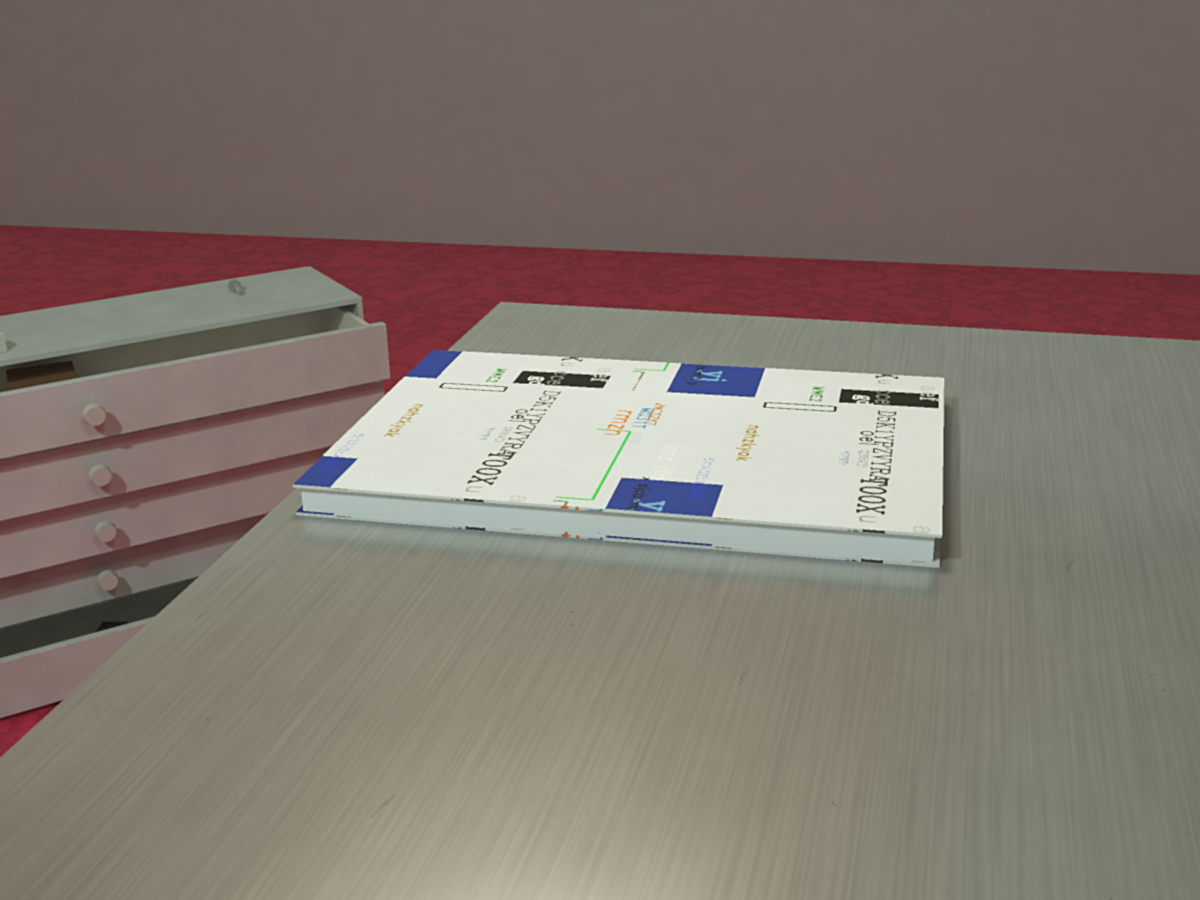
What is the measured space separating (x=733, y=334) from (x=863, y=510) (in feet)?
0.69

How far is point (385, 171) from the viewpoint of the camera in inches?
162.66

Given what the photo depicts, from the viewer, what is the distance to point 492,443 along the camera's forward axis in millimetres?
486

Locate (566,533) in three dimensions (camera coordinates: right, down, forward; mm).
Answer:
(-10, 26, 443)

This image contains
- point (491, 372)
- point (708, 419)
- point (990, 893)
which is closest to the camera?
point (990, 893)

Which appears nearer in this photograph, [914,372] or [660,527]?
[660,527]

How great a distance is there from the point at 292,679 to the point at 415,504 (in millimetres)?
96

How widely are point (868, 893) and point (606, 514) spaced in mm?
173

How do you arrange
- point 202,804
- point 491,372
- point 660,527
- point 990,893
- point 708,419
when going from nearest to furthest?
point 990,893
point 202,804
point 660,527
point 708,419
point 491,372

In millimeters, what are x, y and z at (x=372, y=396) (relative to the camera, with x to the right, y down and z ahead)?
(-318, -75, 1999)

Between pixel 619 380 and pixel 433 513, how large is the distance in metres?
0.12

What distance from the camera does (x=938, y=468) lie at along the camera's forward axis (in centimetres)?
45.9

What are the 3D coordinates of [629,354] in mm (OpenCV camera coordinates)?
(12, -40, 605)

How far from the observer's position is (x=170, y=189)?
4.32 m

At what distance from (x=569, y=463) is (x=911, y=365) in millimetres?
184

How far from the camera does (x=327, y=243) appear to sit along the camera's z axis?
419.8 centimetres

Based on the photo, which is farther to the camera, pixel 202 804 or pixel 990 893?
pixel 202 804

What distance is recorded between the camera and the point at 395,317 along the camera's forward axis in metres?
3.50

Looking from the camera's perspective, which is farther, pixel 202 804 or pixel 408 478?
pixel 408 478

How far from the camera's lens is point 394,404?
1.717 ft

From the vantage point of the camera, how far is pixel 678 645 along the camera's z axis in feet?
1.25

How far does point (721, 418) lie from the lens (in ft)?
1.65

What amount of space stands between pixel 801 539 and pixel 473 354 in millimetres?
196
